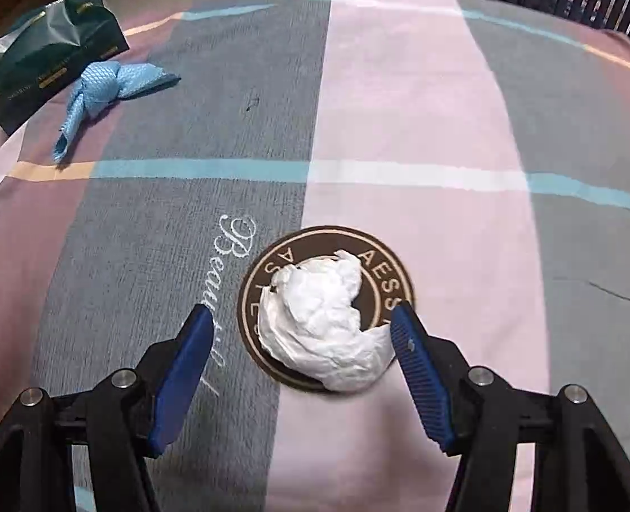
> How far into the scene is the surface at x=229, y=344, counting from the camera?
Its depth is about 0.154 m.
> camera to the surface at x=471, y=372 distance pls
About 0.080 m.
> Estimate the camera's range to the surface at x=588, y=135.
The surface at x=588, y=135 sits about 0.188 m away.
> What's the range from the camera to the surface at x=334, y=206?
0.179 m.
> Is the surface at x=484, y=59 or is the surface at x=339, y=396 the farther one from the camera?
The surface at x=484, y=59 is further away.
